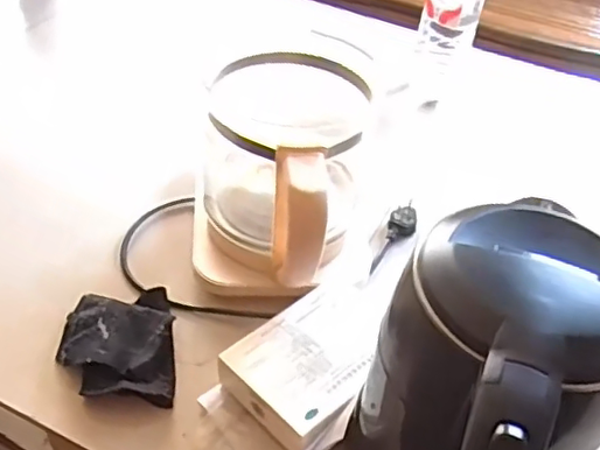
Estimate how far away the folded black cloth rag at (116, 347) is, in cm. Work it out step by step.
Endpoints: (160, 287), (160, 408)
Physical size ≈ 10.6 cm
Size in the image = 408 − 287 = 121 px
Focal length ≈ 680 px
Depth = focal length × physical size ÷ size in the image = 680 × 10.6 ÷ 121 = 59.6 cm
